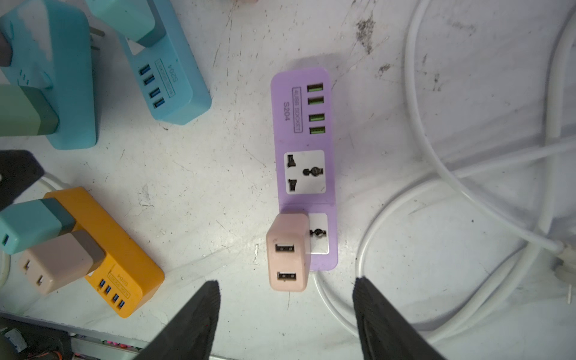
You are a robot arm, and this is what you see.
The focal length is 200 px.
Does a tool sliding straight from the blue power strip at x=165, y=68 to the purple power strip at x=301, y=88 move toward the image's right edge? yes
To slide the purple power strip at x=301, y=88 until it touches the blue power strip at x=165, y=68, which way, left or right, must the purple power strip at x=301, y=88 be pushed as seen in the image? left
